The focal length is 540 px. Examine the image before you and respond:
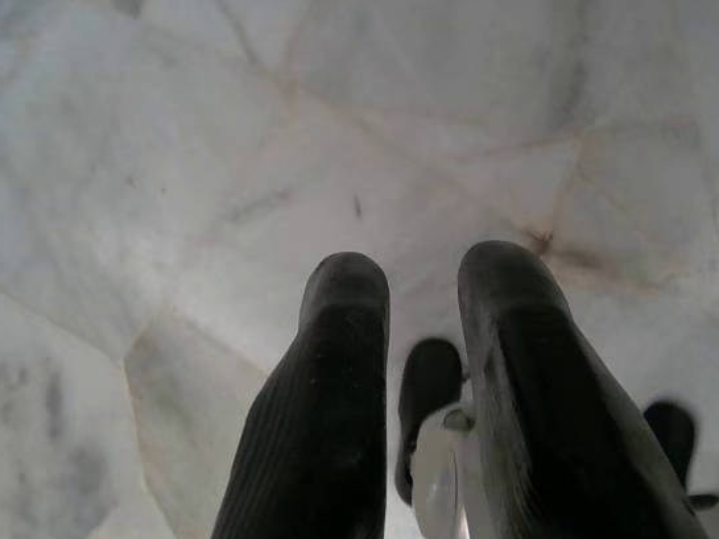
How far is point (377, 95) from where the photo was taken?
2.141 ft

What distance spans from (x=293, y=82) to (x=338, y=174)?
0.127m

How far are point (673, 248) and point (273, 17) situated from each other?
56.7 cm

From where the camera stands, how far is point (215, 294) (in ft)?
2.201

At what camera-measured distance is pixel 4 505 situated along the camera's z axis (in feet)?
2.260

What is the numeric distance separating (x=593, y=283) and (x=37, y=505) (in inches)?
28.62

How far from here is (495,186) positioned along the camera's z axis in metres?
0.644

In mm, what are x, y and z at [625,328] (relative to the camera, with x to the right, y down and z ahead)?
(322, 72, 635)

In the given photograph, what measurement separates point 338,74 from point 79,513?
2.041ft

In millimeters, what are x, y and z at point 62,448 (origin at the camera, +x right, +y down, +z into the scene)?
(-362, 219, 684)

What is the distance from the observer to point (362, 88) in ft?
2.145

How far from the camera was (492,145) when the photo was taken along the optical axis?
2.112 feet

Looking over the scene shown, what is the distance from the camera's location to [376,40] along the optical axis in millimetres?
652

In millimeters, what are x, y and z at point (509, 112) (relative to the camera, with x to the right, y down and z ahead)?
(184, -192, 643)

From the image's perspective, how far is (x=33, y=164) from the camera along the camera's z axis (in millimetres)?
688

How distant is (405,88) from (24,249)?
0.513 metres

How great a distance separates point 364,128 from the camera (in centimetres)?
65.4

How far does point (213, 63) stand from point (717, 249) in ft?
2.167
